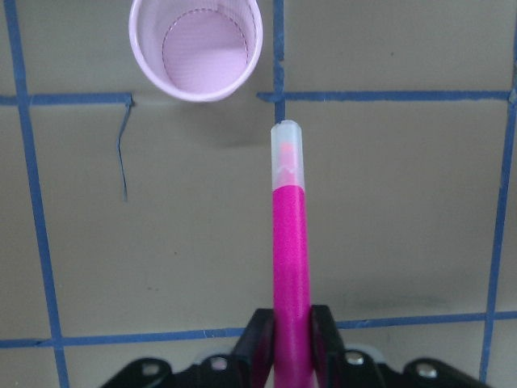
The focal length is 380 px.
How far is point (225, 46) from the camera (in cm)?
34.6
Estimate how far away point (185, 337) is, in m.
0.408
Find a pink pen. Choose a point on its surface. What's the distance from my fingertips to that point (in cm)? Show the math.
Where the fingertips would meet: pixel (287, 329), depth ≈ 16.0 cm
Pink pen: pixel (292, 293), depth ≈ 15.3 cm
Forward = object depth − fingertip depth = 15.3 − 16.0 = -0.7 cm
Right of the fingertips ≈ 0.1 cm
Down from the fingertips ≈ -1.7 cm
Straight-line distance = √(forward² + right² + down²) = √((-0.7)² + 0.1² + (-1.7)²) = 1.8 cm
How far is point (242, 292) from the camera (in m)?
0.402
